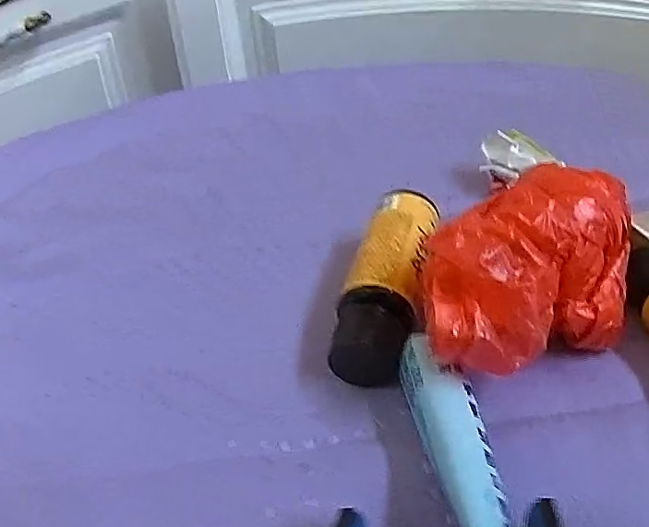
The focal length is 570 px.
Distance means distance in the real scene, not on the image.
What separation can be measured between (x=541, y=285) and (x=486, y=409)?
39 millimetres

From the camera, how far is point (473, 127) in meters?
0.280

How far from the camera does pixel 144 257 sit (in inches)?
8.79

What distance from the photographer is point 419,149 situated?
0.865 ft

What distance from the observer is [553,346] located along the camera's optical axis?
15.6 cm

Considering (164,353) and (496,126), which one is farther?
(496,126)

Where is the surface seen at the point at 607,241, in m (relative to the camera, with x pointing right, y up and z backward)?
(0.080, 0.009, -0.149)

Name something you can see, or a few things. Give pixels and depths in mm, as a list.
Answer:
- soft tube (461, 466): 113 mm

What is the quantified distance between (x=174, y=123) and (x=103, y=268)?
0.138m

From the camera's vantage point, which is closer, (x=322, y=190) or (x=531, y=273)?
(x=531, y=273)

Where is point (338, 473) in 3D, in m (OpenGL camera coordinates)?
(0.003, -0.052, -0.133)

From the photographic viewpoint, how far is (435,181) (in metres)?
0.239

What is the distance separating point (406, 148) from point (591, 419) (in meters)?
0.167

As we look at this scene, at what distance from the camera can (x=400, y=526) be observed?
119mm

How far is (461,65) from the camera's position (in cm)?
35.7

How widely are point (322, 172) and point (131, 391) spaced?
133 mm

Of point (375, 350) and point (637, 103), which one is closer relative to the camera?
point (375, 350)

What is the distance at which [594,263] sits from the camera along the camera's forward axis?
5.67 inches
